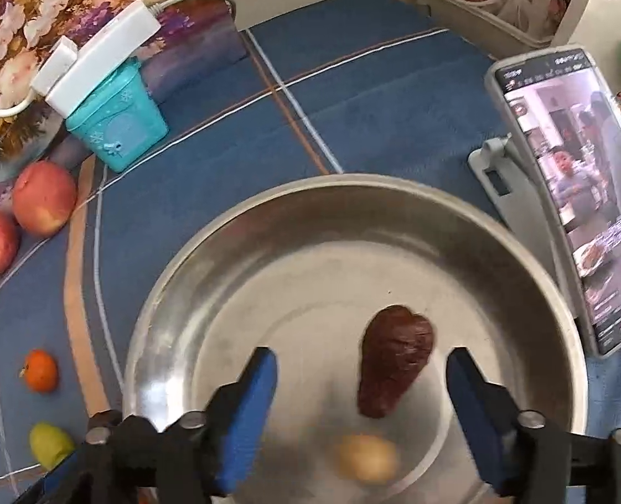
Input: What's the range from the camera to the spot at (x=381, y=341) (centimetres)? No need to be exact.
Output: 15
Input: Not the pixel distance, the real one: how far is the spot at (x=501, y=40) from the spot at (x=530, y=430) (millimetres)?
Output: 390
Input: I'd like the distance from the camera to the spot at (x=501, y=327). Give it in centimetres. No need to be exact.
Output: 15
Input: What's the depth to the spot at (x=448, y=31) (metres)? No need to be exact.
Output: 0.28
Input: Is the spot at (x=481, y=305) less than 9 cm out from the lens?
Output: no
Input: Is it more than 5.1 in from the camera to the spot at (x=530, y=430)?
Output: no
